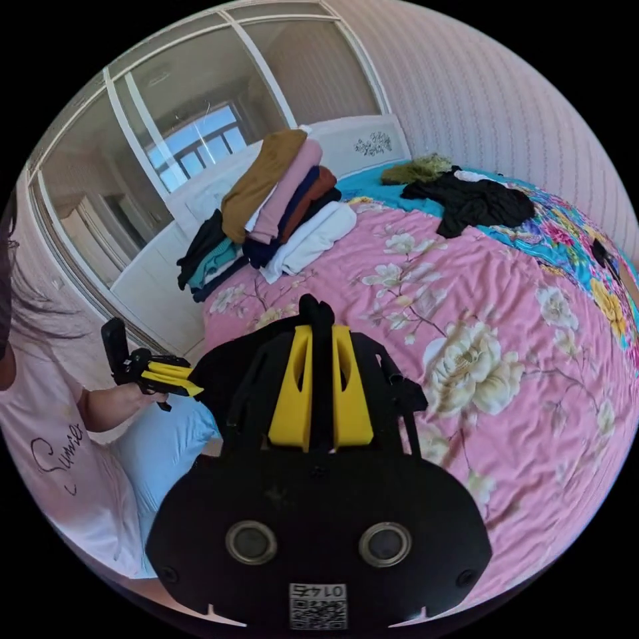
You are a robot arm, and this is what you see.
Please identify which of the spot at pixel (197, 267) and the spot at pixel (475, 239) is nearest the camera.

spot at pixel (475, 239)

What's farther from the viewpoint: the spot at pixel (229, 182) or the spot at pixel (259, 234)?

spot at pixel (229, 182)

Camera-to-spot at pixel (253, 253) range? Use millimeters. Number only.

461

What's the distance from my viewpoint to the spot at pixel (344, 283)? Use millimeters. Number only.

396

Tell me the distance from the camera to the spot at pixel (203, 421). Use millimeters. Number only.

370

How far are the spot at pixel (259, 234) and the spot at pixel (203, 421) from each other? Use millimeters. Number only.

468

